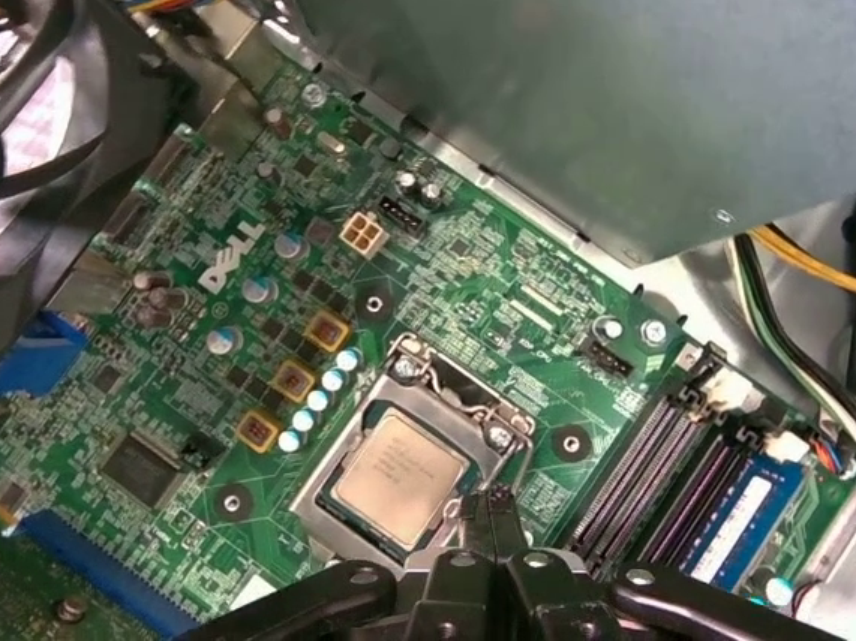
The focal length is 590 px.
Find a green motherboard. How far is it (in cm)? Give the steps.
Position in the image: (170, 378)
Edge pixels: (183, 609), (473, 185)
Span in the image = √((473 - 183)² + (609 - 185)²) = 514 px
Physical span ≈ 16.2 cm
Depth = focal length · physical span / span in the image = 590 · 16.2 / 514 = 18.6 cm
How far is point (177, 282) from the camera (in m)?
0.191
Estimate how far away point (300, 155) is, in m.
0.194
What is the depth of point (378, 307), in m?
0.190
